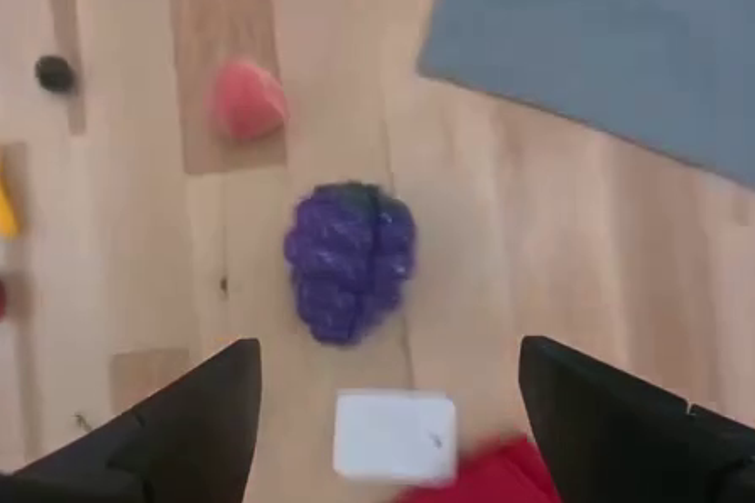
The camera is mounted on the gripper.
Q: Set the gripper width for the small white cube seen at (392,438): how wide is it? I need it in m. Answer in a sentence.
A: To grasp the small white cube seen at (392,438), the gripper must open about 0.050m.
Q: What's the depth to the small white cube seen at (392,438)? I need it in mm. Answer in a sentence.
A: The estimated depth of the small white cube seen at (392,438) from the camera is 225mm.
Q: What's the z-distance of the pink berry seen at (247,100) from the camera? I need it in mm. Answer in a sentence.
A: The camera is separated from the pink berry seen at (247,100) by 213mm.
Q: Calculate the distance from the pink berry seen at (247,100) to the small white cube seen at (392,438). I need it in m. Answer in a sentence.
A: The straight-line distance between the pink berry seen at (247,100) and the small white cube seen at (392,438) is 0.147m.
